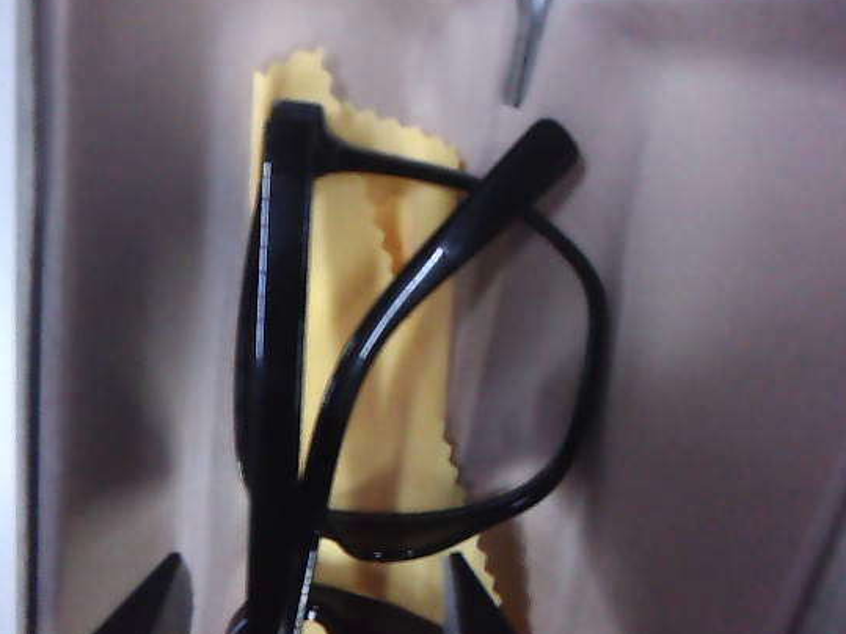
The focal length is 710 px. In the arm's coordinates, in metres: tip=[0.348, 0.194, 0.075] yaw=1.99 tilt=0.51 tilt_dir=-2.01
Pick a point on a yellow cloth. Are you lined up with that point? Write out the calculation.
Yellow cloth: at (371, 220)
Spot straight below the gripper: (358, 506)
Error right in the image ~ 0.000 m
Error up in the image ~ 0.044 m
Image right, in the arm's axes = (cos(yaw), sin(yaw)) = (cos(1.99), sin(1.99)) = (-0.407, 0.913)
Image up, in the arm's axes = (-sin(yaw), cos(yaw)) = (-0.913, -0.407)
Move = error right * image right + error up * image up = 0.000 * (-0.407, 0.913) + 0.044 * (-0.913, -0.407) = (-0.040, -0.018) m
Goal = tip + move = (0.348, 0.194) + (-0.040, -0.018) = (0.308, 0.176) m
Distance to move = sqrt((-0.040)**2 + (-0.018)**2) = 0.044 m
Lined up (within 0.02 m)? 0.044 >= 0.02, so no
